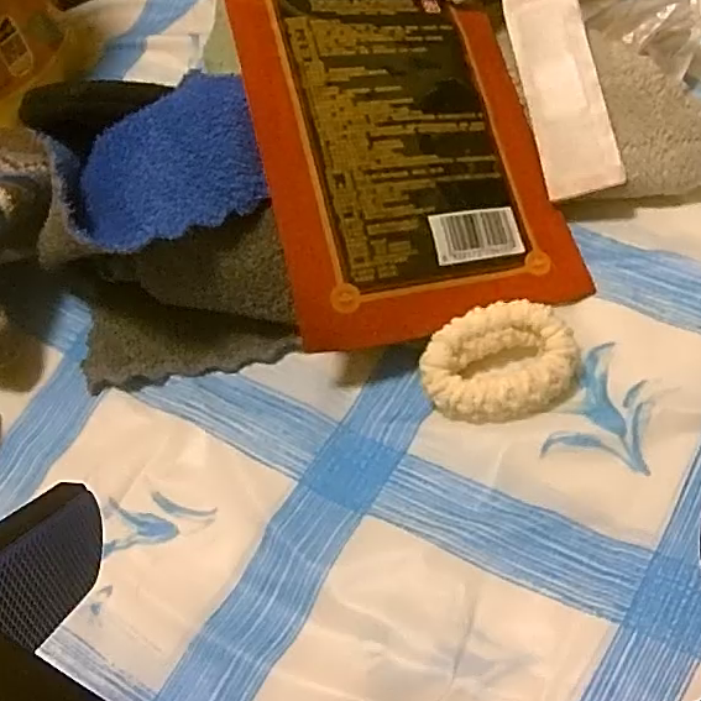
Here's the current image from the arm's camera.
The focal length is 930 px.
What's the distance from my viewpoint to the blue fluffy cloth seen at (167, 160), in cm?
I'd say 30.8 cm.
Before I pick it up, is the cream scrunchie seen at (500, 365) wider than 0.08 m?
No.
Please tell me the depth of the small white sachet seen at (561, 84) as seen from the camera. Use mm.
Roughly 350 mm from the viewpoint.
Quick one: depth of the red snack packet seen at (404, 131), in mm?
It's about 335 mm away.
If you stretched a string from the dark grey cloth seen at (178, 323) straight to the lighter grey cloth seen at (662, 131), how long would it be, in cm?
19.8 cm or so.
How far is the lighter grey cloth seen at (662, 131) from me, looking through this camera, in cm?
Close to 34.0 cm.
